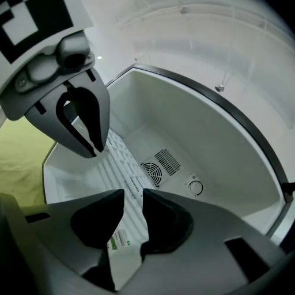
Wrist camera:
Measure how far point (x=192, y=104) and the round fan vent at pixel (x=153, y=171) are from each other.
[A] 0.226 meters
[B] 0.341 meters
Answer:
A
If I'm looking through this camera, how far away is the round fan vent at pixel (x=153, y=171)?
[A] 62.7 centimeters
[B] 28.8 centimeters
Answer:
B
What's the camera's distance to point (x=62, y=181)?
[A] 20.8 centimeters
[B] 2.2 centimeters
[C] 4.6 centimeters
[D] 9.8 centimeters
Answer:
A
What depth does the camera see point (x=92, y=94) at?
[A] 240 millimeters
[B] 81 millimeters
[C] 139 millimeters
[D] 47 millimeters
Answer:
B
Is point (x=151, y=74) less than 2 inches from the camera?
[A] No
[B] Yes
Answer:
A
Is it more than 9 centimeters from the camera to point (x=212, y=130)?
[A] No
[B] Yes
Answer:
B
